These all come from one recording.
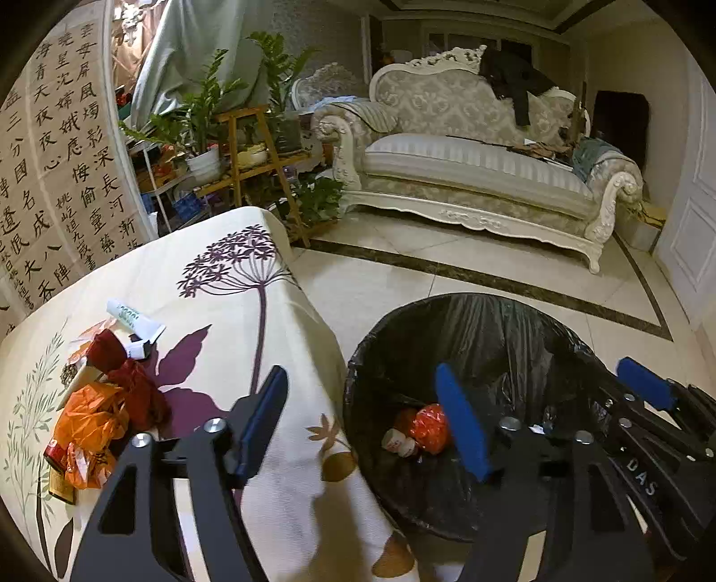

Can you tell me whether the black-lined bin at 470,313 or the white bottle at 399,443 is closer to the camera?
the white bottle

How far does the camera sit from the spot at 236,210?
0.350 meters

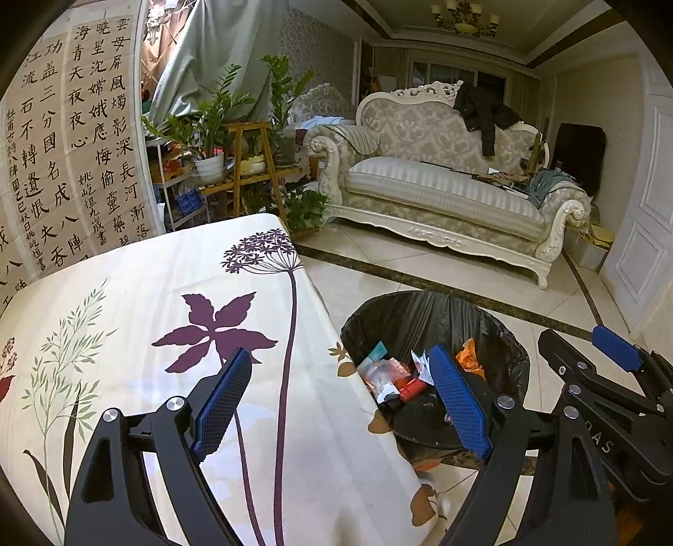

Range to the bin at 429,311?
0.413 meters

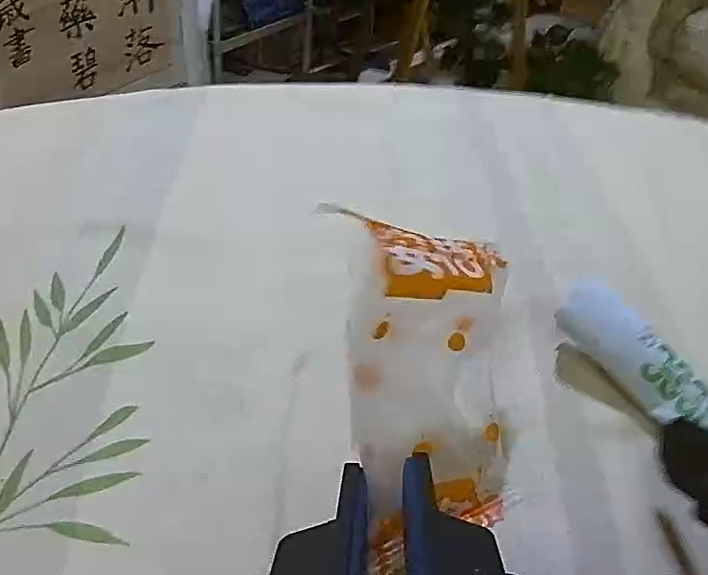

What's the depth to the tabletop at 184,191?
0.215 meters

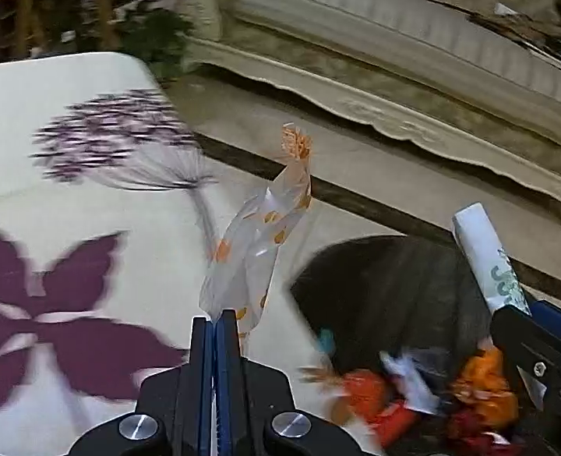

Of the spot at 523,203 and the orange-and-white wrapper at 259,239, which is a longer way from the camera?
the spot at 523,203

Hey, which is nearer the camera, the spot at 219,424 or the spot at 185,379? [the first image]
the spot at 219,424

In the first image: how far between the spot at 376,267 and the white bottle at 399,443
1.044 meters

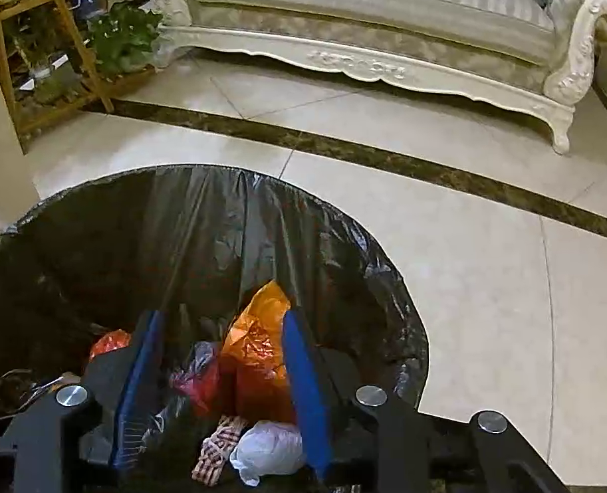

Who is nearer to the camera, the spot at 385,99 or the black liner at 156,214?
the black liner at 156,214

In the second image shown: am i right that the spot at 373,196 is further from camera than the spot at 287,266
yes

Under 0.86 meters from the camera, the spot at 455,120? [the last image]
no

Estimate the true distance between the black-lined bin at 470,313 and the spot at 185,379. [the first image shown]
0.298 meters

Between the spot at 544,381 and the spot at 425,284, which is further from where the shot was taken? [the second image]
the spot at 425,284

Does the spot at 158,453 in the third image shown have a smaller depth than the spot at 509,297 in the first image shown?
yes

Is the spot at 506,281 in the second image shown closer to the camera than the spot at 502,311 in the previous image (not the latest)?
no

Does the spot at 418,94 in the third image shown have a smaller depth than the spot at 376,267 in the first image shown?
yes

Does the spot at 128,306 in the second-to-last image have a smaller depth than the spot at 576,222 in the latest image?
yes

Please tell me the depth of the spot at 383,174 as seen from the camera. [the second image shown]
1.409 meters

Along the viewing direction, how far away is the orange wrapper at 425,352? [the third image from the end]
0.127 meters

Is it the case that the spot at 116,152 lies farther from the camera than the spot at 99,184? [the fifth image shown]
yes

